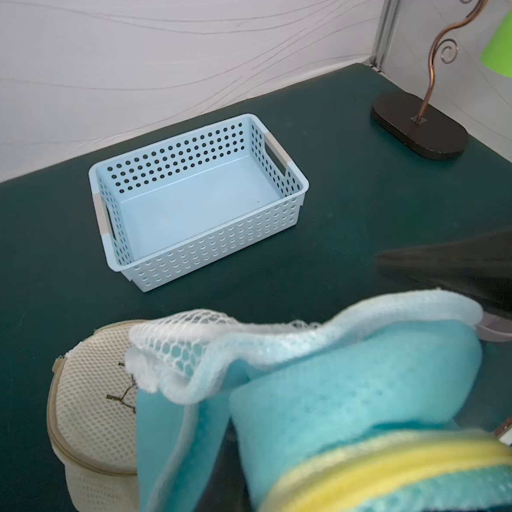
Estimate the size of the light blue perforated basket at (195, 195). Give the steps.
Actual size ≈ 29.5 cm
Opposite edges: (101, 235), (288, 155)
Size in the image = √((288 − 101)² + (235 − 155)²) = 203 px
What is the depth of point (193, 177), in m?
0.560
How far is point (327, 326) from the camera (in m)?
0.084
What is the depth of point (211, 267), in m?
0.458
